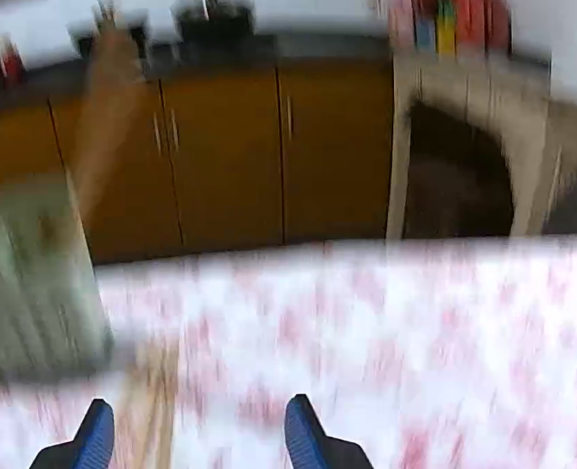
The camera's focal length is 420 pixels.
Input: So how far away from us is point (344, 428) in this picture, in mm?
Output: About 272 millimetres.
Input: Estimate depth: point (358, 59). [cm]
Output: About 135.2 centimetres.
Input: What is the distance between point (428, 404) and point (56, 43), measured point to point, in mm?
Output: About 1971 millimetres.
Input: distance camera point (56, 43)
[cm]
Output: About 156.8 centimetres.
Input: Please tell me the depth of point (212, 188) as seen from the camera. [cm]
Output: About 147.5 centimetres.
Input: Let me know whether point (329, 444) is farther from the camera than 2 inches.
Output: Yep.
